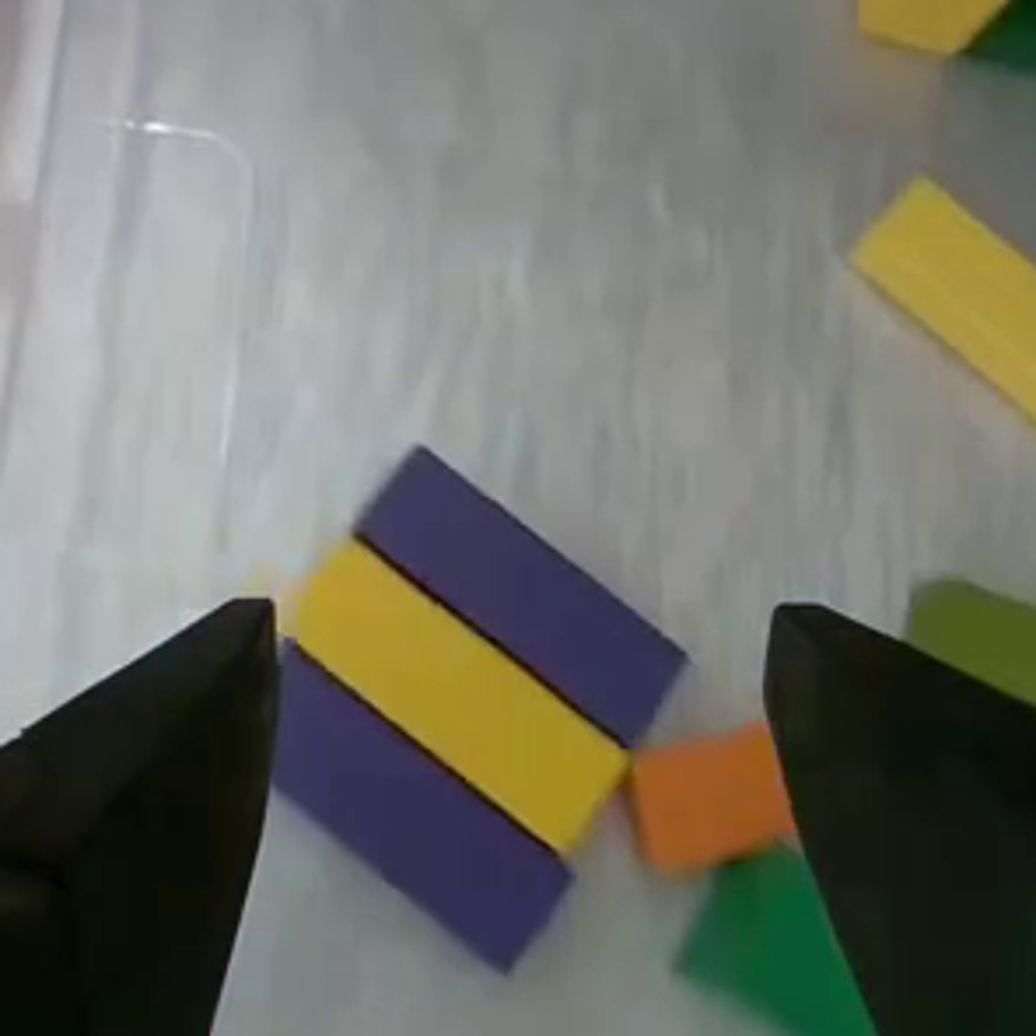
Operator: If a zoomed-in crop is centered on the yellow bar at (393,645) and I want it on the small green cube at (757,957) instead, which way do I slide the crop, right or left?
Robot: right
Operator: Loading items starting from the right side of the image, is the small green cube at (757,957) loaded before or after the yellow bar?
Robot: before
Operator: Suppose the wrist-camera picture is spun 180 degrees. Of the yellow bar or the small green cube at (757,957), which ends up closer to the image's bottom?
Robot: the yellow bar
Operator: Suppose the wrist-camera picture is spun 180 degrees. Of the yellow bar or the small green cube at (757,957), which ends up closer to the image's top?
Robot: the small green cube
